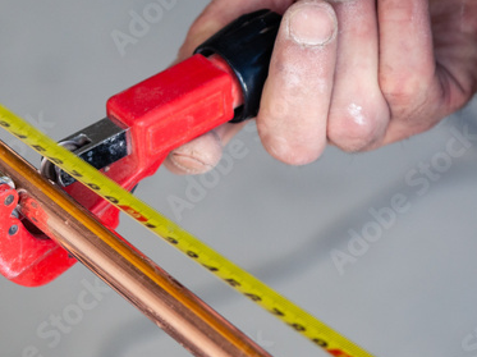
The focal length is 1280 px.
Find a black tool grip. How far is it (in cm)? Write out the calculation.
Pixel: (246, 54)
Edge pixels: (243, 120), (250, 12)
Apparent size = sqrt((250 - 243)**2 + (120 - 12)**2) = 108 px
Real size ~ 3.5 cm
Depth = focal length * real size / apparent size = 1280 * 3.5 / 108 = 41.5 cm
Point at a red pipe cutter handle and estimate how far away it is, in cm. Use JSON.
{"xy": [141, 147], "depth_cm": 39.2}
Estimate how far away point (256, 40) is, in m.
0.413
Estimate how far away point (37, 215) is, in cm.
36.0
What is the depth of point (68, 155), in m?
0.375
